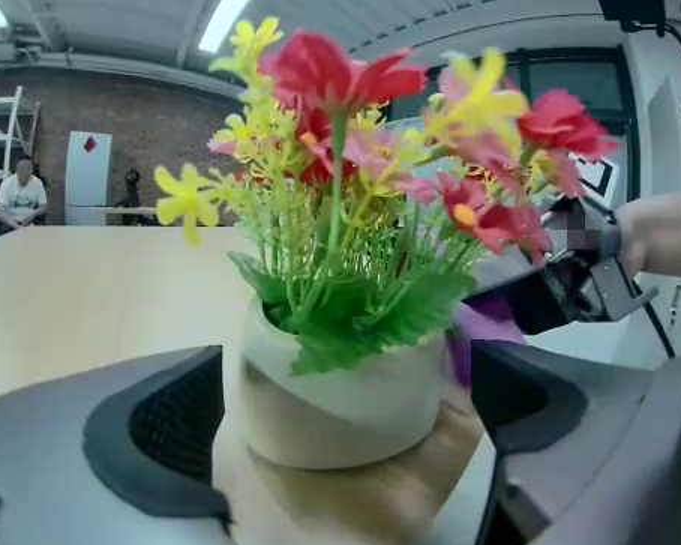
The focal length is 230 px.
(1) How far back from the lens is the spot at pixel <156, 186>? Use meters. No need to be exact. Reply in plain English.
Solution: The spot at pixel <156, 186> lies at roughly 2.67 m from the camera.
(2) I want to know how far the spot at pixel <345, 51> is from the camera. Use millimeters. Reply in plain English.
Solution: The distance between the lens and the spot at pixel <345, 51> is 2085 mm.
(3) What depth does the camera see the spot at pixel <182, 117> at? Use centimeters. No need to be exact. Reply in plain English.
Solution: Along the camera's viewing axis, the spot at pixel <182, 117> is 256 cm out.
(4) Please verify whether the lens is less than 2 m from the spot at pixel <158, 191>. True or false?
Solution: false
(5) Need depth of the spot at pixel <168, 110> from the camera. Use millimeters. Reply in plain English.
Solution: The distance from the camera to the spot at pixel <168, 110> is 2394 mm.
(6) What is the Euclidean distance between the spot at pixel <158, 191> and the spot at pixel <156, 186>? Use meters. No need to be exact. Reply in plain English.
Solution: Between the spot at pixel <158, 191> and the spot at pixel <156, 186>, the distance is 0.07 m.
